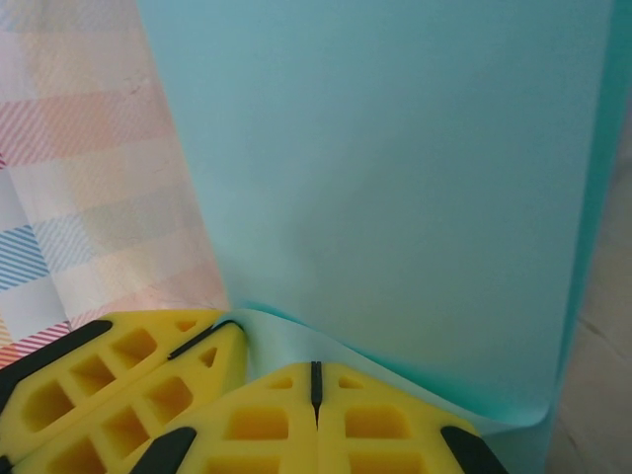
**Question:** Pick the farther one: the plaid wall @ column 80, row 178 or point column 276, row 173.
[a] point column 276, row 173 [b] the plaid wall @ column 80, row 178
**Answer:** [b]

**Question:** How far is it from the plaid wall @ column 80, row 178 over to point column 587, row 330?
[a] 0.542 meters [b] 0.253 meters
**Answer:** [b]

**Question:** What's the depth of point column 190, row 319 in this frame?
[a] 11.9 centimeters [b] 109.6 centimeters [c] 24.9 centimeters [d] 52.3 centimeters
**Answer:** [a]

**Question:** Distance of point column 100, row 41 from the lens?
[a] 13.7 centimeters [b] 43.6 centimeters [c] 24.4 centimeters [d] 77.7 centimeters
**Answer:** [a]

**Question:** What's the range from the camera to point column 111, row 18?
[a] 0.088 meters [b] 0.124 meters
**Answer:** [b]

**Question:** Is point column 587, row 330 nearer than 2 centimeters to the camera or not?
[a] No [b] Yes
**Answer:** [a]

